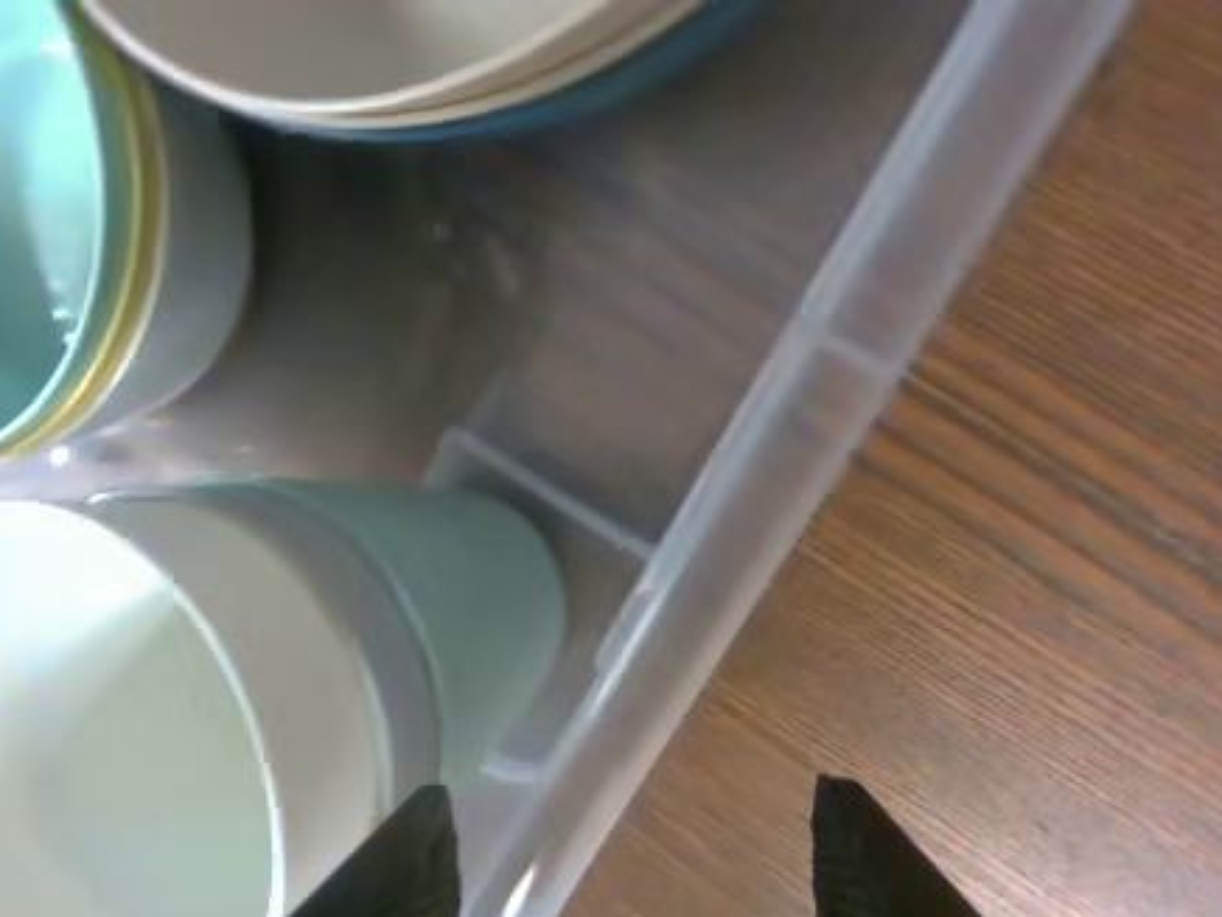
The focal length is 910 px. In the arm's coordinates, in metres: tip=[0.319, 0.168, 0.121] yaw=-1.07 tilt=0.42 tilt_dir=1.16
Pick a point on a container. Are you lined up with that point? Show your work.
Container: at (595, 318)
Where the gripper would land: (760, 594)
Gap right in the image ~ -0.042 m
Gap up in the image ~ 0.067 m
Image right, in the arm's axes = (cos(yaw), sin(yaw)) = (cos(-1.07), sin(-1.07)) = (0.480, -0.877)
Image up, in the arm's axes = (-sin(yaw), cos(yaw)) = (0.877, 0.480)
Move = gap right * image right + gap up * image up = -0.042 * (0.480, -0.877) + 0.067 * (0.877, 0.480) = (0.039, 0.069) m
Target = tip + move = (0.319, 0.168) + (0.039, 0.069) = (0.358, 0.237) m
Length of the move = sqrt(0.039**2 + 0.069**2) = 0.079 m
Lined up (within 0.02 m)? 0.079 >= 0.02, so no
